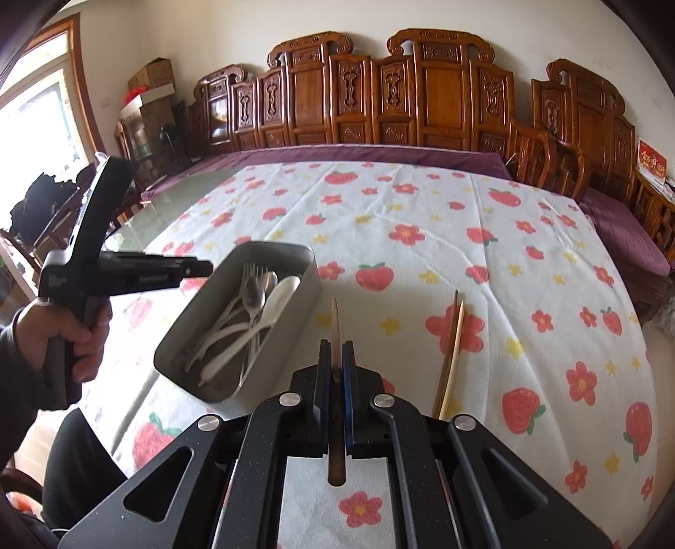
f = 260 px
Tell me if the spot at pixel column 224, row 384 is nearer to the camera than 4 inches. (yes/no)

No.

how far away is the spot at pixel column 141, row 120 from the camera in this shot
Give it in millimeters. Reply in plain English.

The estimated depth of the spot at pixel column 141, row 120 from the camera is 1172 millimeters.

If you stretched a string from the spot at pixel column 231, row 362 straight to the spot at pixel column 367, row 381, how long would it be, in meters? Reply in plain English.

The direct distance between the spot at pixel column 231, row 362 and the spot at pixel column 367, row 381 works out to 0.223 meters.

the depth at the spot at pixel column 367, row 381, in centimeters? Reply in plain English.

The spot at pixel column 367, row 381 is at a depth of 9.3 centimeters.

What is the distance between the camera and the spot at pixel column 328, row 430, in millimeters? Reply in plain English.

The estimated depth of the spot at pixel column 328, row 430 from the camera is 70 millimeters.

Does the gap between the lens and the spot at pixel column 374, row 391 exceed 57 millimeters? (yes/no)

Yes.

